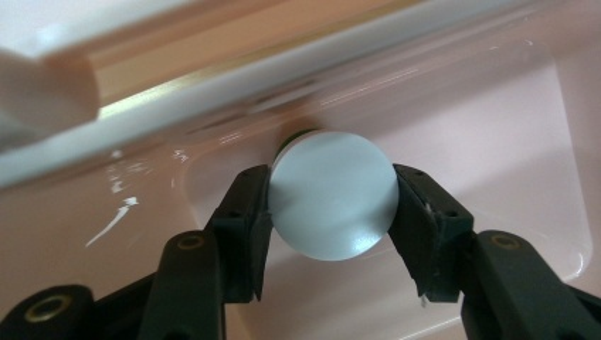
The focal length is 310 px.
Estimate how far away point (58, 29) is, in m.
0.139
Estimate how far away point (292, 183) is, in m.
0.092
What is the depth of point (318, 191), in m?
0.092
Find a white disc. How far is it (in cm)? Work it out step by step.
Location: (332, 184)
Edge pixels: (268, 196), (397, 196)
Size in the image = 397 - 268 = 129 px
Physical size ~ 3.9 cm
Depth = focal length * physical size / size in the image = 310 * 3.9 / 129 = 9.4 cm
